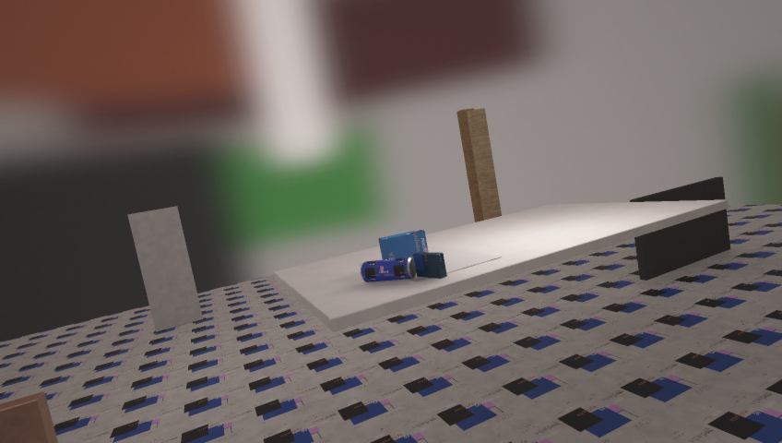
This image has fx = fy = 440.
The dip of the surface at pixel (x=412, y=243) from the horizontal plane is 90°.
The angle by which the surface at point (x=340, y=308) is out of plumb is 90°.
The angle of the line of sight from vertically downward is 85°.
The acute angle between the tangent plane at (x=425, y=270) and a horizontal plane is 90°.
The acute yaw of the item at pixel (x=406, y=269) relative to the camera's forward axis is 66°.
